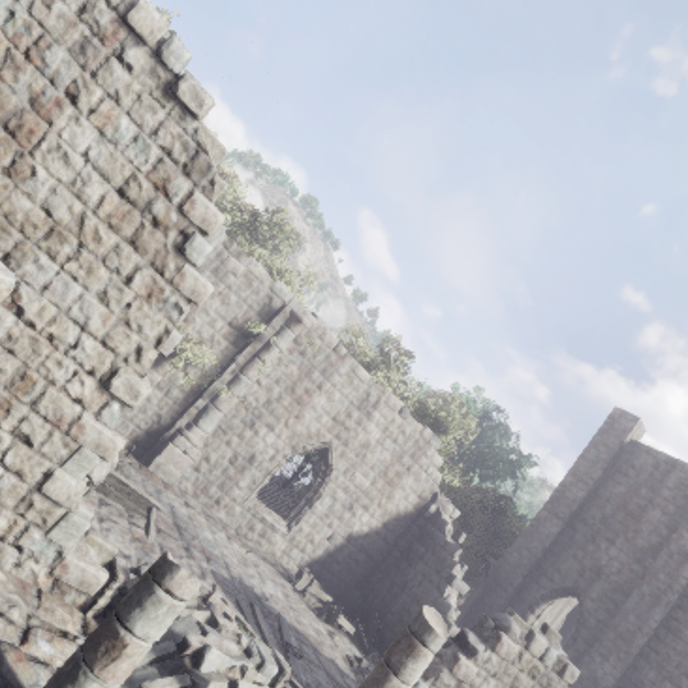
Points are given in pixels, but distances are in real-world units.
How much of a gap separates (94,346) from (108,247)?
1.38 m

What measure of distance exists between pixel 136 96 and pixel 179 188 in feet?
4.26

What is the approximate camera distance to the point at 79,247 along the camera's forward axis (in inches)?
312

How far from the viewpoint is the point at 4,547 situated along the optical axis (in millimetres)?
8299

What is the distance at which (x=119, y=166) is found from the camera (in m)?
7.97

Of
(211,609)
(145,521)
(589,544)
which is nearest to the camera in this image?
(211,609)

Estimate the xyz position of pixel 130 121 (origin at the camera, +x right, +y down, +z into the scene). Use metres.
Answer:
(-2.87, -3.00, 7.93)

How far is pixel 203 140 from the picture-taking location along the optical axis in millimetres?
8327

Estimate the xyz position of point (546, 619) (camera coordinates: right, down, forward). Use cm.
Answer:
(864, 1177, 2635)

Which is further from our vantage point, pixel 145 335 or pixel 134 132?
pixel 145 335

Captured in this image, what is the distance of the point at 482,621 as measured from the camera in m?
12.9

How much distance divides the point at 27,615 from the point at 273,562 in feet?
42.6

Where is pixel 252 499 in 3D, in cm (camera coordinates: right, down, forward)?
(-307, 514, 2017)

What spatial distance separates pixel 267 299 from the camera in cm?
1908

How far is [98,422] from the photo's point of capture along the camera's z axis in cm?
846

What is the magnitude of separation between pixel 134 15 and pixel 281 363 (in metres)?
12.7

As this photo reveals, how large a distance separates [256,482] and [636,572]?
638 inches

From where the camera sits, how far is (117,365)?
27.6ft

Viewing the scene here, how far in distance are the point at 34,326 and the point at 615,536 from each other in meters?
25.4

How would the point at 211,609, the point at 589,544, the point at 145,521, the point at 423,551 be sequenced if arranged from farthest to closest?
the point at 589,544
the point at 423,551
the point at 145,521
the point at 211,609

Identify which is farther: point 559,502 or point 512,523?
point 512,523

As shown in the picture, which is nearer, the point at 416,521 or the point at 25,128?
the point at 25,128

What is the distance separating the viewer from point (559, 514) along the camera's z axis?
2751cm
